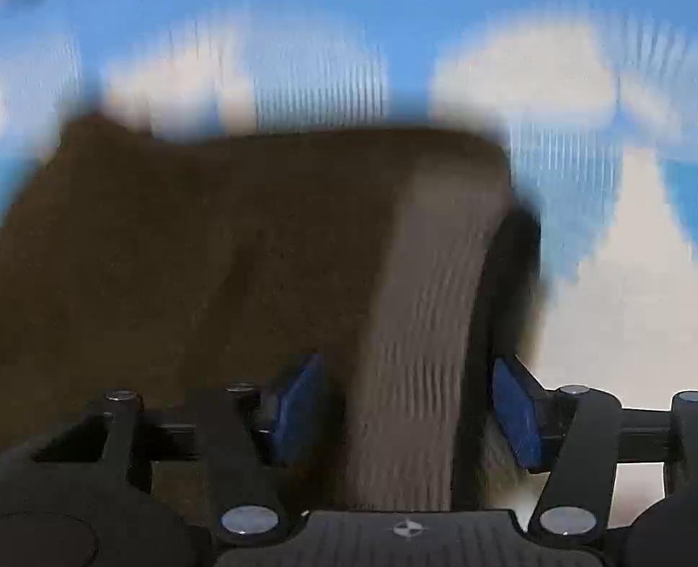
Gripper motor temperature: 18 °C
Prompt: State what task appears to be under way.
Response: The gripper seems to be handling a piece of dark cloth, perhaps a garment.

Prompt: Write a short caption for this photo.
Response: A black gripper with blue finger pads reaches around a dark brown fabric item with a grey ribbed band, over a blue and cream surface.

Prompt: Now determine: the point at x=240, y=7 or the grey waistband @ x=423, y=331, which is farther from the camera? Answer in JSON.
Response: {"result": "point at x=240, y=7"}

Prompt: Quick one: depth of the point at x=591, y=410 in millimeters? Answer in JSON.
Response: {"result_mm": 87}

Prompt: What's the range from the camera to the point at x=86, y=520 in millimeters? Answer in JSON.
Response: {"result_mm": 57}

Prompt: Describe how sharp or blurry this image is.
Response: The image is noticeably motion-blurred, while the gripper parts at the bottom are fairly sharp.

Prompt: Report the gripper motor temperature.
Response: 18 °C

